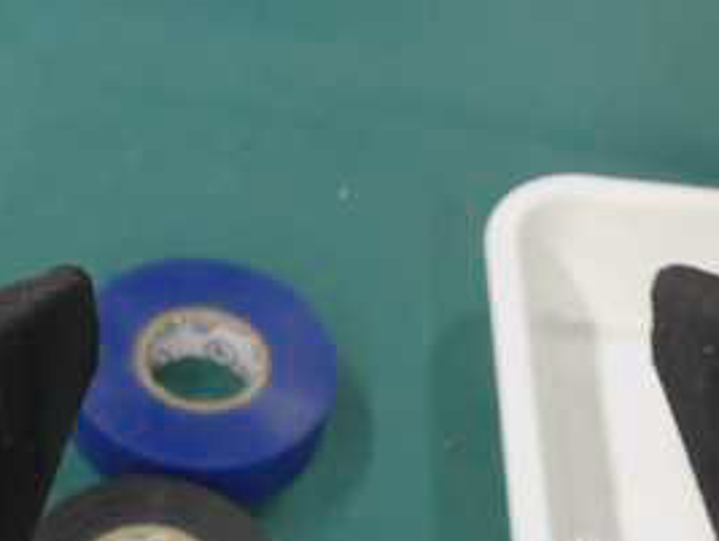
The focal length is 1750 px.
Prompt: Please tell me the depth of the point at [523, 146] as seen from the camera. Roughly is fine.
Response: 0.57 metres.

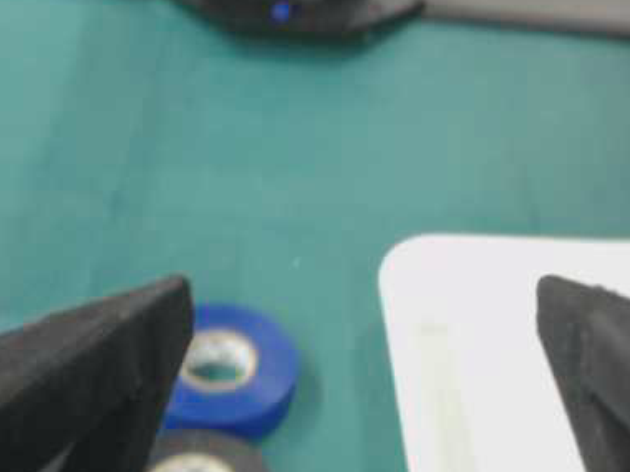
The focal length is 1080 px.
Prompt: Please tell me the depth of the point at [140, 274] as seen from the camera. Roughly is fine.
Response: 0.54 metres.

